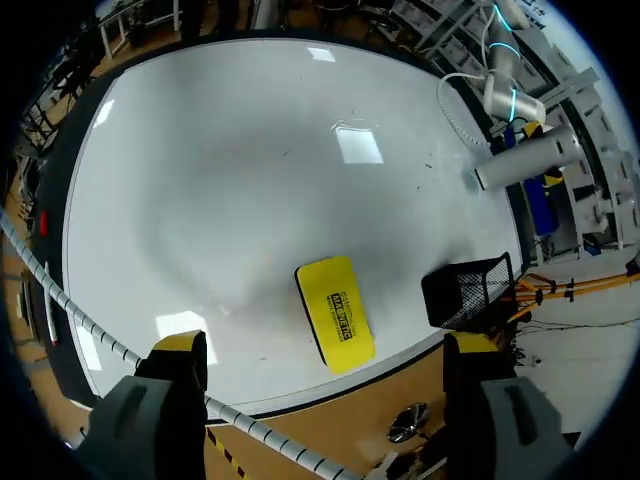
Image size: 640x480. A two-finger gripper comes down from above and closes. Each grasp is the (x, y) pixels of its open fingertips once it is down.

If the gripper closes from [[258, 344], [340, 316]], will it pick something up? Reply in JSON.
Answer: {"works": false, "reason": "finger_hits_object"}

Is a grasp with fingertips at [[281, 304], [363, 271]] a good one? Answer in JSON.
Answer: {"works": true}

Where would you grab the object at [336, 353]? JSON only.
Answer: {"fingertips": [[298, 327], [364, 303]]}

